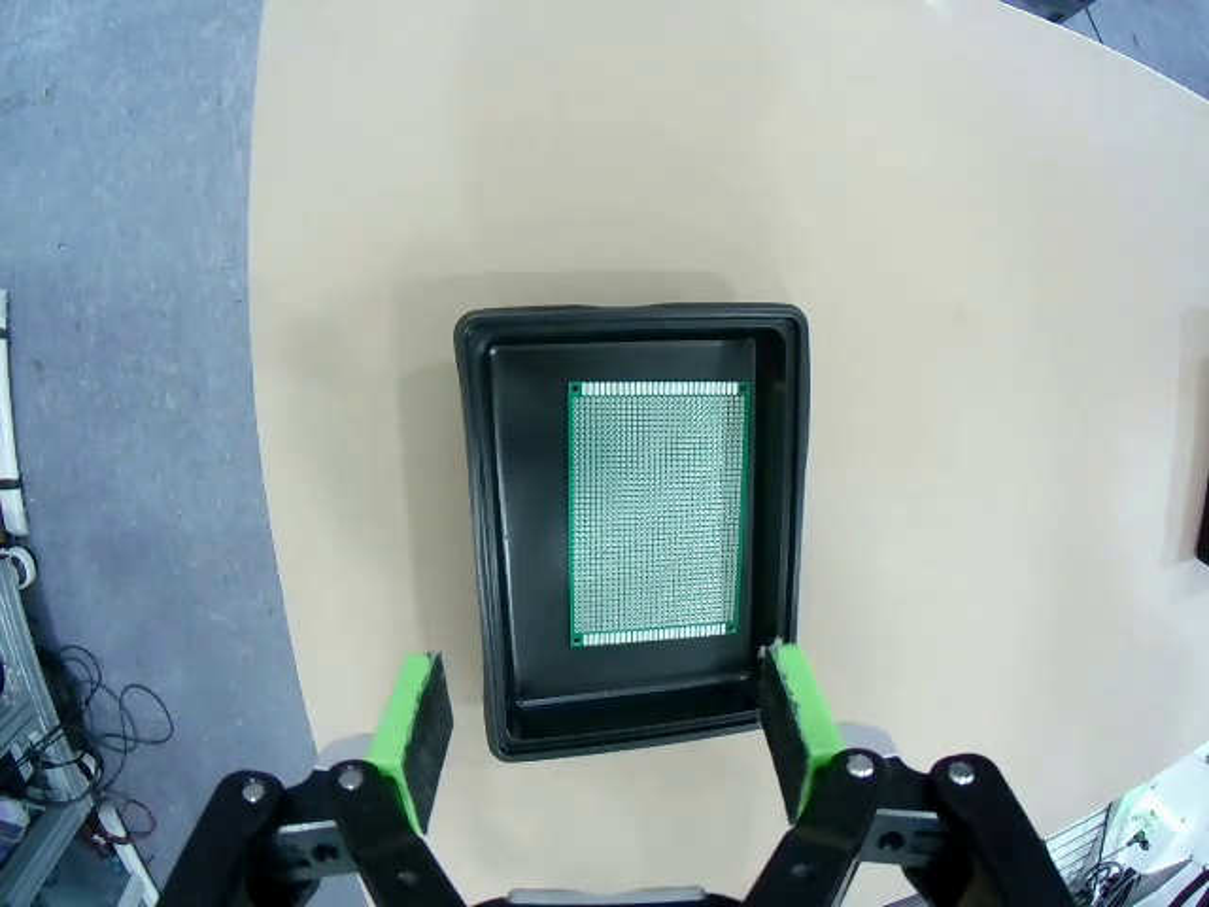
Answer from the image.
Looking at the picture, what's the actual width of the shallow black plastic tray at (556, 698)? Use millimetres. Return JSON.
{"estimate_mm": 133}
